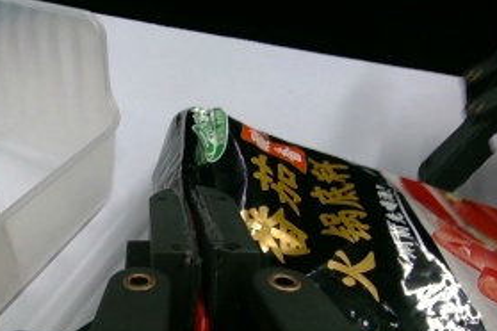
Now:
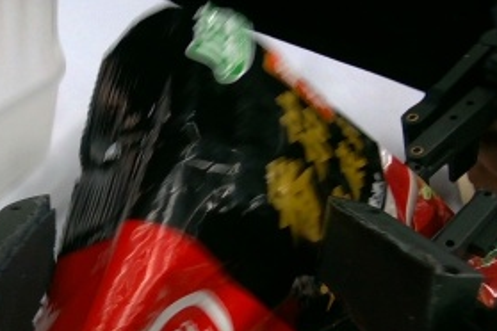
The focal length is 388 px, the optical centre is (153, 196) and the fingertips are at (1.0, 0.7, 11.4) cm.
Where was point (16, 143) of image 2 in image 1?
[84, 188]
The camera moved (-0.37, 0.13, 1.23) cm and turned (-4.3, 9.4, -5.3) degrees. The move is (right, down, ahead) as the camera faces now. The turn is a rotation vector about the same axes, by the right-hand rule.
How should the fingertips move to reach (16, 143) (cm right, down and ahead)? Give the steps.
Same point in image 1: (84, 188)
Lens distortion: small
Corrected for the turn = (84, 188) rotated by (4.3, -9.4, 5.3) degrees = (18, 148)
Disparity in y = 148 - 143 = 5 px, too small to triangulate
Depth ≈ 16.3 cm
Right of the camera = (x - centre x) · depth / focal length = (16 - 153) · 16.3 / 388 = -5.8 cm
Down from the camera = (y - centre y) · depth / focal length = (143 - 196) · 16.3 / 388 = -2.2 cm
From the fingertips = (right, down, depth) - fingertips = (-5.8, -2.2, 16.3) - (1.0, 0.7, 11.4) = (-6.8, -2.9, 4.9) cm
Would the fingertips close on that exact spot? no
